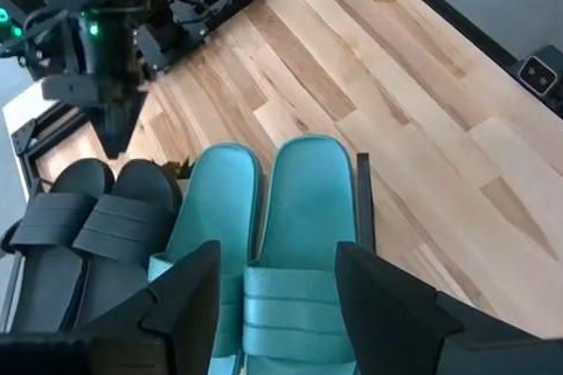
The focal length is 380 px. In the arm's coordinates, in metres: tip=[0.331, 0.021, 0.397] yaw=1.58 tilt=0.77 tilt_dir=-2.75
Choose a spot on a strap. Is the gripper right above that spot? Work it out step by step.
Strap: at (293, 325)
Going straight down, the gripper lands at: (373, 317)
Error right in the image ≈ -0.052 m
Error up in the image ≈ -0.013 m
Image right, in the arm's axes = (cos(yaw), sin(yaw)) = (cos(1.58), sin(1.58)) = (-0.009, 1.000)
Image up, in the arm's axes = (-sin(yaw), cos(yaw)) = (-1.000, -0.009)
Move = error right × image right + error up × image up = -0.052 × (-0.009, 1.000) + (-0.013) × (-1.000, -0.009) = (0.013, -0.052) m
Goal = tip + move = (0.331, 0.021) + (0.013, -0.052) = (0.344, -0.031) m
Length of the move = √(0.013² + (-0.052)²) = 0.054 m
Lined up (within 0.02 m)? 0.054 ≥ 0.02, so no
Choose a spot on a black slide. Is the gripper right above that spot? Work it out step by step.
Black slide: at (127, 227)
Going straight down, the gripper lands at: (373, 317)
Error right in the image ≈ -0.225 m
Error up in the image ≈ 0.087 m
Image right, in the arm's axes = (cos(yaw), sin(yaw)) = (cos(1.58), sin(1.58)) = (-0.009, 1.000)
Image up, in the arm's axes = (-sin(yaw), cos(yaw)) = (-1.000, -0.009)
Move = error right × image right + error up × image up = -0.225 × (-0.009, 1.000) + 0.087 × (-1.000, -0.009) = (-0.085, -0.226) m
Goal = tip + move = (0.331, 0.021) + (-0.085, -0.226) = (0.246, -0.205) m
Length of the move = √((-0.085)² + (-0.226)²) = 0.241 m
Lined up (within 0.02 m)? 0.241 ≥ 0.02, so no
